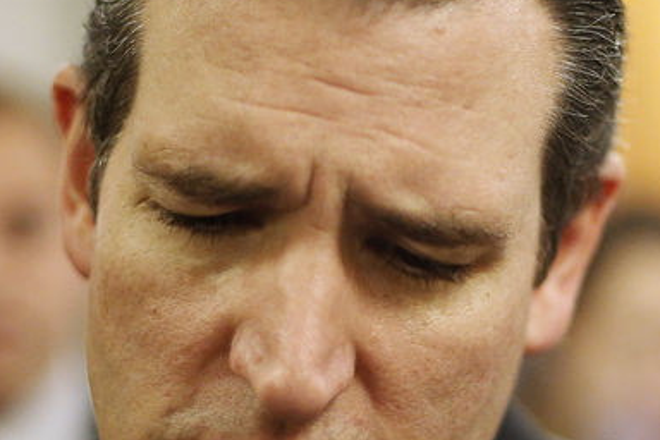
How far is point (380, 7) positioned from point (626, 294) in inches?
90.4

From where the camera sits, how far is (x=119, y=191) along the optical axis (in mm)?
1002

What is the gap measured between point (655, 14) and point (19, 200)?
12.9 ft

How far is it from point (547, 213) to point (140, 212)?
27 centimetres

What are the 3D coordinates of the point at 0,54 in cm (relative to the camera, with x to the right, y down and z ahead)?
(-77, -39, 383)

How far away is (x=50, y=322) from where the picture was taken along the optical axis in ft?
7.99

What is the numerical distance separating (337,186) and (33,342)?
1.58m

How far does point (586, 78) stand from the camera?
107 centimetres

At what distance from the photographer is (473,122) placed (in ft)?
3.12

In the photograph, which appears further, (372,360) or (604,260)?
(604,260)

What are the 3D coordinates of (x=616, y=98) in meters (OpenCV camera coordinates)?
(0.21, -0.09, 1.15)

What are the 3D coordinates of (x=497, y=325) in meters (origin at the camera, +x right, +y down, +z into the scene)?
(0.11, 0.07, 1.00)

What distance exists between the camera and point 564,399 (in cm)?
312

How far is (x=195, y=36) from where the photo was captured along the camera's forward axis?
3.17ft

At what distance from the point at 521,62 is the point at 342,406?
0.24 meters

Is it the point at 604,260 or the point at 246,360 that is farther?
the point at 604,260

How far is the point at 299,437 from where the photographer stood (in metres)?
0.92

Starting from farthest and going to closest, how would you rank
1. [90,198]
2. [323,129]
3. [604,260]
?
[604,260], [90,198], [323,129]

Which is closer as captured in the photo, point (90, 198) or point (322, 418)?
point (322, 418)

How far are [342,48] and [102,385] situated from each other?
10.5 inches

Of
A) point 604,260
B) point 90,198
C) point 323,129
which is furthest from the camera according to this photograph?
point 604,260

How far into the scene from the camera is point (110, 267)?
1.00m

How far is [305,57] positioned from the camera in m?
0.93
